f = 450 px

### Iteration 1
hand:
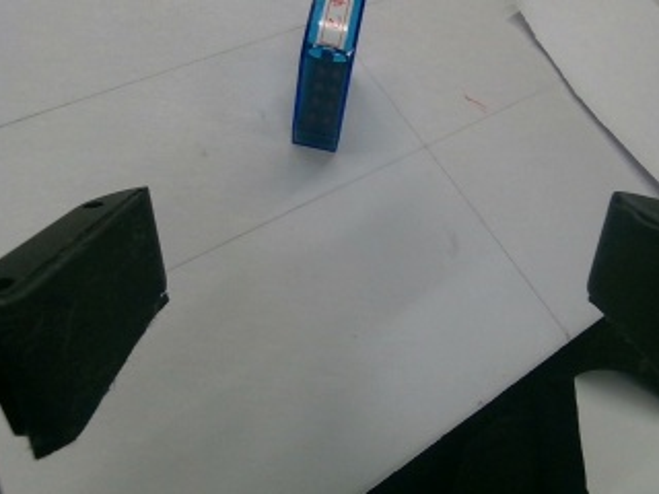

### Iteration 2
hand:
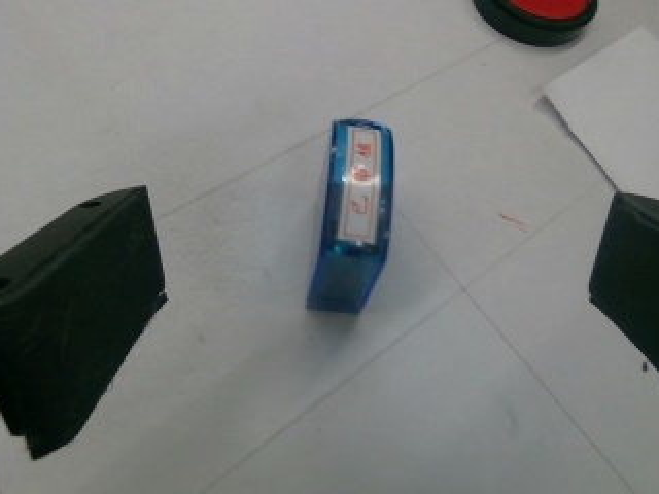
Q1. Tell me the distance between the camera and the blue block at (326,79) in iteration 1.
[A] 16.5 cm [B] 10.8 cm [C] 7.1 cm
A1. [A]


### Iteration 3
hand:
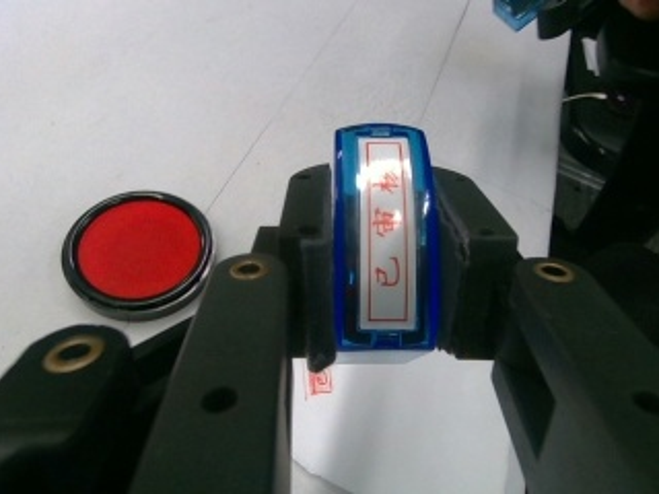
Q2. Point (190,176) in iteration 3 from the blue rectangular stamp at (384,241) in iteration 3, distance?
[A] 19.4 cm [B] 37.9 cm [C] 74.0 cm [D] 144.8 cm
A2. [A]


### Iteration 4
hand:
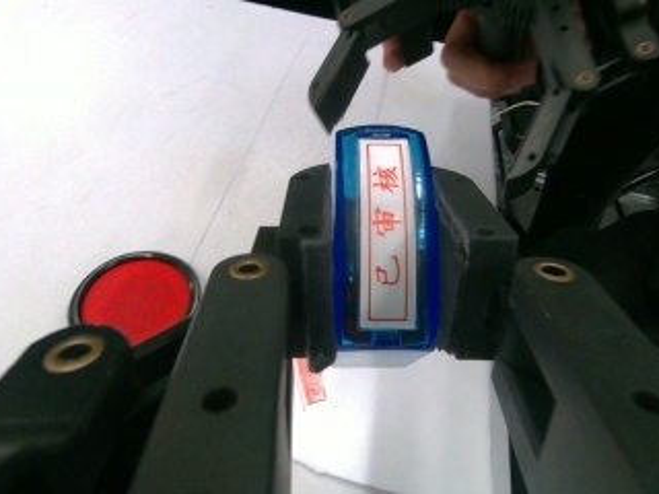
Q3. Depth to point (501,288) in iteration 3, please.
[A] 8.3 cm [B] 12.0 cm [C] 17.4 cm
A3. [A]

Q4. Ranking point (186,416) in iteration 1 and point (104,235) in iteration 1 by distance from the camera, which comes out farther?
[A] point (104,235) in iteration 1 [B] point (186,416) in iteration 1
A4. [B]

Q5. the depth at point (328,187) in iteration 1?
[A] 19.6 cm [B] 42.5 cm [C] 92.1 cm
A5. [A]

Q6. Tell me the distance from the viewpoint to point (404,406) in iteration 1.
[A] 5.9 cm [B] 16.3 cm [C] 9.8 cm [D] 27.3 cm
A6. [B]

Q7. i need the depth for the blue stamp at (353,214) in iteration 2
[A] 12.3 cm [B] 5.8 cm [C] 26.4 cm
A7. [A]

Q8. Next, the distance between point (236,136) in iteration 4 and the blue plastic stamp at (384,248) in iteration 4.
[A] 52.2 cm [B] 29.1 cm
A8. [B]

